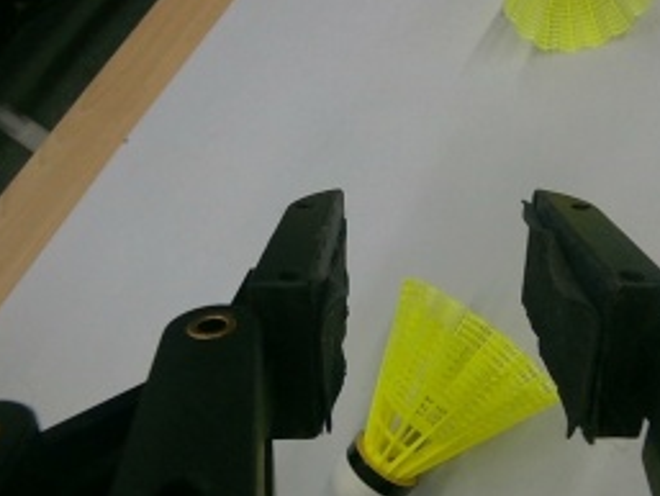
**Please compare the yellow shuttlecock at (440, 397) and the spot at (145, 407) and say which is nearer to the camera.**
The spot at (145, 407).

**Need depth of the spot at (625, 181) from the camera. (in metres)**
0.216 m.

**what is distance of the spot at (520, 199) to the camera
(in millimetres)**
232 mm.

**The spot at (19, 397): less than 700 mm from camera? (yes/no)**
Yes.

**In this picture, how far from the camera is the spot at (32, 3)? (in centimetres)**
185.1 cm.

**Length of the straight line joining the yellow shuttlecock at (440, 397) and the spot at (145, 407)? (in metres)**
0.130 m.

